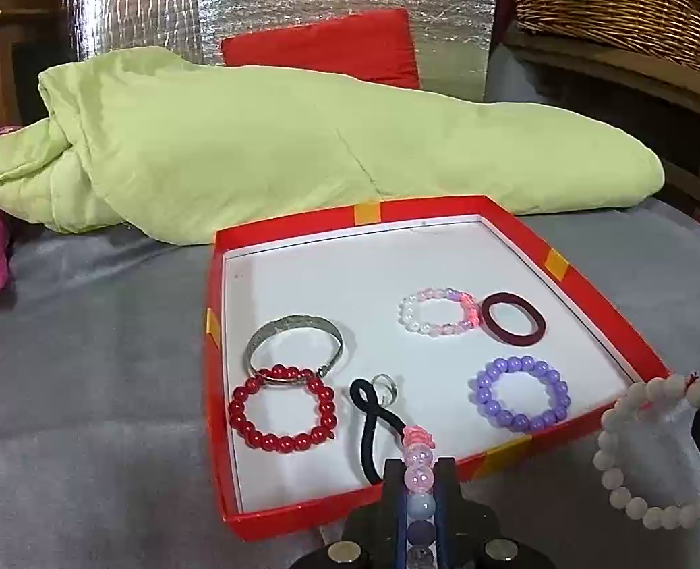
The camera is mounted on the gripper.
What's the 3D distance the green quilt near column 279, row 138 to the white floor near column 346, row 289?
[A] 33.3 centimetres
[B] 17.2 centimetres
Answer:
B
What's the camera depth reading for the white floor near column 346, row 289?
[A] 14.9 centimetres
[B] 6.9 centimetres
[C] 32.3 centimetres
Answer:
C
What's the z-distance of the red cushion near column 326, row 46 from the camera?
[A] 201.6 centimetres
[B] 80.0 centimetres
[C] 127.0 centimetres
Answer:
B
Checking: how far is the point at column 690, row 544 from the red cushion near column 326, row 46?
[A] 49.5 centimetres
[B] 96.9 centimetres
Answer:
B
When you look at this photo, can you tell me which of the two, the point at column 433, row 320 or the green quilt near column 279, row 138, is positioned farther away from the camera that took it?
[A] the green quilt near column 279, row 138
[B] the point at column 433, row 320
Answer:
A
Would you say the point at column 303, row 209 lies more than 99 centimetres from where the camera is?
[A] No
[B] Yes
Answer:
A
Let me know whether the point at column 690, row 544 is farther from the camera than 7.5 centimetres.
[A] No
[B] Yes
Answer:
B
